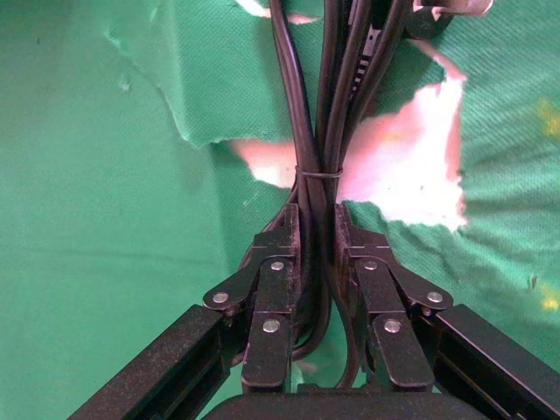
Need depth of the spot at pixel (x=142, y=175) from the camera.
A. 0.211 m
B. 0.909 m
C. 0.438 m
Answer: A. 0.211 m
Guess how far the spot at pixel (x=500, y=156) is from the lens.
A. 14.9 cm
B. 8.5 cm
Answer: A. 14.9 cm
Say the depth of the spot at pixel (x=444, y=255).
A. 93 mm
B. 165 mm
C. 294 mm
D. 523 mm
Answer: B. 165 mm
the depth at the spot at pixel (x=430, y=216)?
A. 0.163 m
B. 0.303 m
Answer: A. 0.163 m
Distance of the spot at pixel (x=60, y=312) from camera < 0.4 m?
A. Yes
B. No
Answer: A. Yes
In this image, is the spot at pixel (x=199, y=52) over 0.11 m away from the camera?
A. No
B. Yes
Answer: B. Yes
